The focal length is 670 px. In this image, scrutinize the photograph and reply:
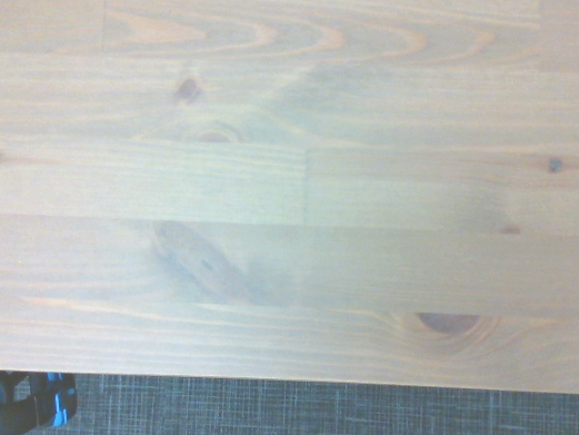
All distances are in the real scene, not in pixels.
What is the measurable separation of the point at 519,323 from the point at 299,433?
29.38 inches

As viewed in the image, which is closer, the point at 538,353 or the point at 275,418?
the point at 538,353

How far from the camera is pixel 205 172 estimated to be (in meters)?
0.38

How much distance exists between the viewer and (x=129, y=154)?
37.9cm

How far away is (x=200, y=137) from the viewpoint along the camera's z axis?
0.38 metres

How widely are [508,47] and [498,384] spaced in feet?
0.61

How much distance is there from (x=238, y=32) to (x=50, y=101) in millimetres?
112

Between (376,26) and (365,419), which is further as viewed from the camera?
(365,419)

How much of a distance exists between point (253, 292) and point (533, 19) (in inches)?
8.56

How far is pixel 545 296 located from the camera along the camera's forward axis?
37.2 cm

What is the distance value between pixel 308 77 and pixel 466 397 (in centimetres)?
81.4

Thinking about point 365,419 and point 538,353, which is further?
point 365,419

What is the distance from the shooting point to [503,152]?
376 mm

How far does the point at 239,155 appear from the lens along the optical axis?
378 mm

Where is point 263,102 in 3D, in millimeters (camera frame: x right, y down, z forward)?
(-14, -64, 379)

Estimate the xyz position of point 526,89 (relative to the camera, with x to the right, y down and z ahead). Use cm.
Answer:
(13.1, -7.1, 37.7)

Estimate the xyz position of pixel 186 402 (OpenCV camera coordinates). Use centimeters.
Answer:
(-16.2, 28.9, 105.8)

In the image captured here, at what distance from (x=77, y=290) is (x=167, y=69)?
133 millimetres

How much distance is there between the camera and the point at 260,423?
105.6 centimetres

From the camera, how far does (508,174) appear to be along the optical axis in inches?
14.77

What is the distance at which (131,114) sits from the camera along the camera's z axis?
0.38 metres
